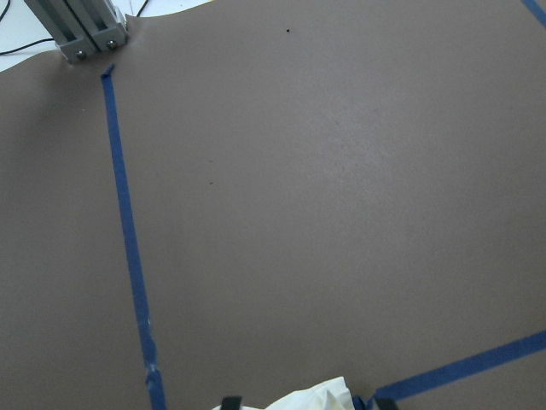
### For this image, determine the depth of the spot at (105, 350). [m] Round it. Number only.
0.31

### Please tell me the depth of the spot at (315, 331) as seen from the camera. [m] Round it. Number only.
0.29

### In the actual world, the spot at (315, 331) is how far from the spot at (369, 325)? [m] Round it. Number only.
0.04

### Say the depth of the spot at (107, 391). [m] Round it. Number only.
0.30

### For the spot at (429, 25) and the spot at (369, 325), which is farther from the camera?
spot at (429, 25)

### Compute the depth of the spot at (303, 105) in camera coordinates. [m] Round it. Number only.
0.37

